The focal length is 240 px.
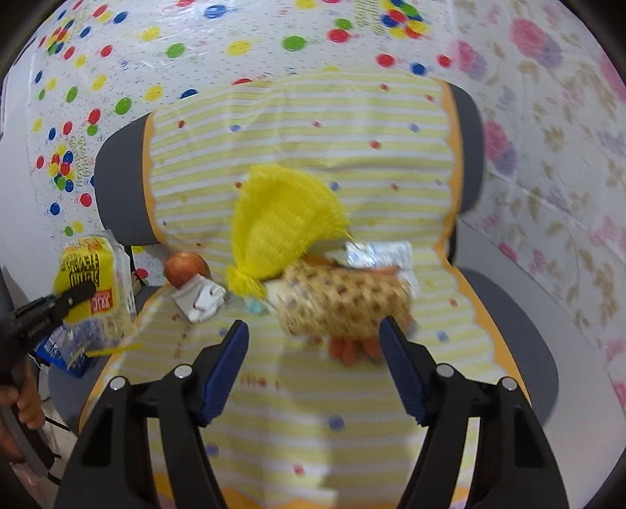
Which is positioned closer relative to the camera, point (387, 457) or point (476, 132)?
point (387, 457)

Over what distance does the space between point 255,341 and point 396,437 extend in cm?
18.7

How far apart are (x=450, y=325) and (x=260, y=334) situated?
228 millimetres

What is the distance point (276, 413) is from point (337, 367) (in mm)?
79

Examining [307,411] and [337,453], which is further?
[307,411]

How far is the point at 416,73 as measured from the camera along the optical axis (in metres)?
0.360

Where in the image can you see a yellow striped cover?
[352,137]

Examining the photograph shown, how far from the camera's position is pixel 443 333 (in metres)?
0.243

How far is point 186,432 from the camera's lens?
4.4 centimetres

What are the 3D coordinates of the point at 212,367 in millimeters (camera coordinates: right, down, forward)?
(-35, 36, 75)

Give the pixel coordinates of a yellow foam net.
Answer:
(277, 231)

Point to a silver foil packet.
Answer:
(375, 255)

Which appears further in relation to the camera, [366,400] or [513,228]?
[513,228]

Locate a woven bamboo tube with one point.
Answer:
[344,305]

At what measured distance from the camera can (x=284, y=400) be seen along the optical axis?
0.208 m

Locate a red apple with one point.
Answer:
(186,266)

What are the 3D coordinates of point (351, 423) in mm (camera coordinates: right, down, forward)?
(35, 145, 183)

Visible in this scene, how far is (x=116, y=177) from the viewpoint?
379 millimetres

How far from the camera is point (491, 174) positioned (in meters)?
0.423

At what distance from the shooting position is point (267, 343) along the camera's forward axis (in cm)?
26.7

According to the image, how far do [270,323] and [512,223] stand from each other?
0.597 m

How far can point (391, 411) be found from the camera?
7.38 inches
